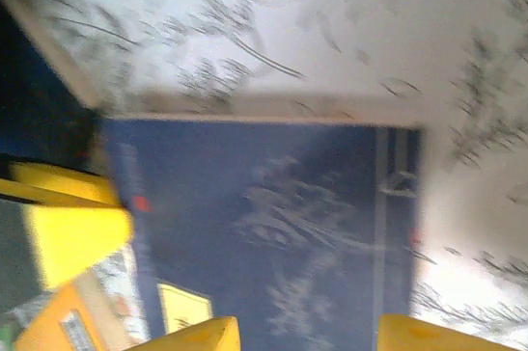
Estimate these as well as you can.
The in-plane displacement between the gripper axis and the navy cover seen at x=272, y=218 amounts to 1.2 centimetres to the left and 0.6 centimetres up.
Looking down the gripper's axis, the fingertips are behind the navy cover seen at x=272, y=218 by 4.8 centimetres.
